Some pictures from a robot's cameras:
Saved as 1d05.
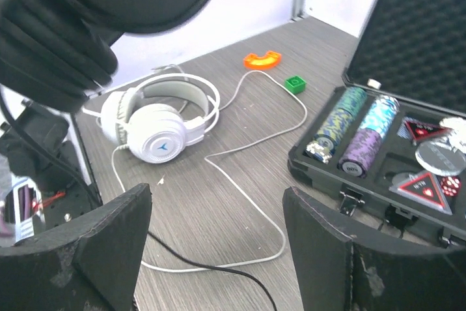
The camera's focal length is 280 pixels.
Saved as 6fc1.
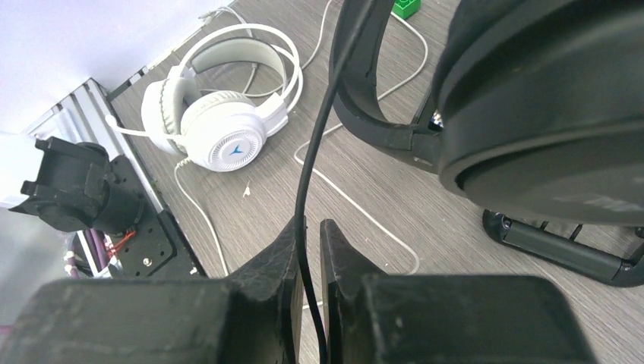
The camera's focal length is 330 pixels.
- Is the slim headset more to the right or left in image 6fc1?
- left
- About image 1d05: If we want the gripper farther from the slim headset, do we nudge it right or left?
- right
